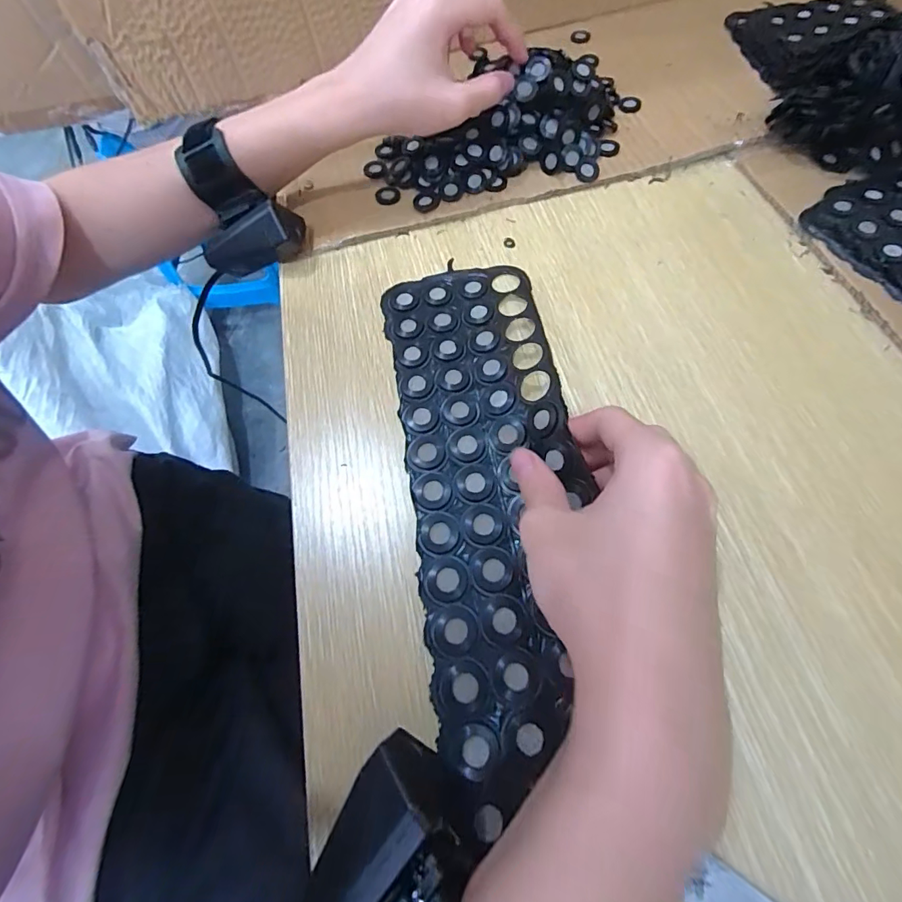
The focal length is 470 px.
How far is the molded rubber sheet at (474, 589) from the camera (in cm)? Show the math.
Edges: (440, 271), (507, 825)
Real size ≈ 29.4 cm
Apparent size = sqrt((507 - 440)^2 + (825 - 271)^2) = 558 px
Distance = focal length * real size / apparent size = 470 * 29.4 / 558 = 24.8 cm
